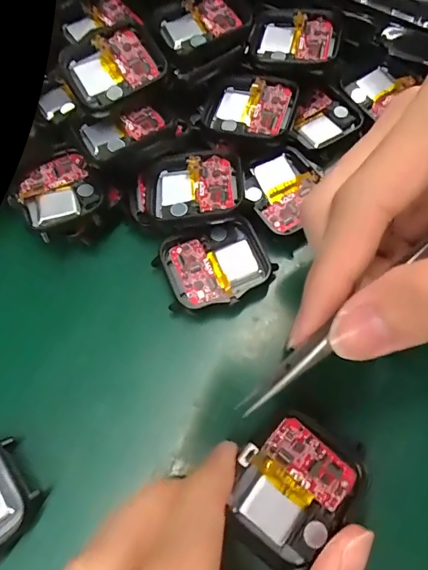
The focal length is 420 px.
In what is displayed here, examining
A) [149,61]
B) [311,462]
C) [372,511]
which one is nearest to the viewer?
[311,462]

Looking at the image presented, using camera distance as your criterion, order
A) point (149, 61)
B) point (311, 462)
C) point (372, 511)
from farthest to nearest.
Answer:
1. point (149, 61)
2. point (372, 511)
3. point (311, 462)

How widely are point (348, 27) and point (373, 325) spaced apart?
178 millimetres

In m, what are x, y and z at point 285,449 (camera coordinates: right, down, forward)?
(0.023, 0.053, 0.137)

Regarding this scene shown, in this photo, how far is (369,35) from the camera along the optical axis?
217 millimetres

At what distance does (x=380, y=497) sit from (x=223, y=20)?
0.728ft

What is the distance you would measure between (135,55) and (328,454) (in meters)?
0.184

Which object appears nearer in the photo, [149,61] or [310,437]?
[310,437]

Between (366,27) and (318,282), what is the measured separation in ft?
0.530

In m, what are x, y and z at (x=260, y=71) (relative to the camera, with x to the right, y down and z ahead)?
(0.023, -0.104, 0.204)

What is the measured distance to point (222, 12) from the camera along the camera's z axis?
0.660 ft

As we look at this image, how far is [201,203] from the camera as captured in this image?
0.182 meters

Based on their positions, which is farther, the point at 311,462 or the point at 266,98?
the point at 266,98

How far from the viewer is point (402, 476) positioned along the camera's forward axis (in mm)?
172

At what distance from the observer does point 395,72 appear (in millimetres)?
220

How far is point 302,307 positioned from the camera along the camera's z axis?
0.135m

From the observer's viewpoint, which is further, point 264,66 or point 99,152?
point 264,66

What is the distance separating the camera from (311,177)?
0.642 feet

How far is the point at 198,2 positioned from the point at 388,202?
0.495 ft

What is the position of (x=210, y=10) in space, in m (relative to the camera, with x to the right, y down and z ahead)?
(-0.002, -0.133, 0.203)

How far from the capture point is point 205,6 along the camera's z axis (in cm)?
20.3

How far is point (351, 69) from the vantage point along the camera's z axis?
0.749 ft

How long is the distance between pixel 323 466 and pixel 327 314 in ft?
0.164
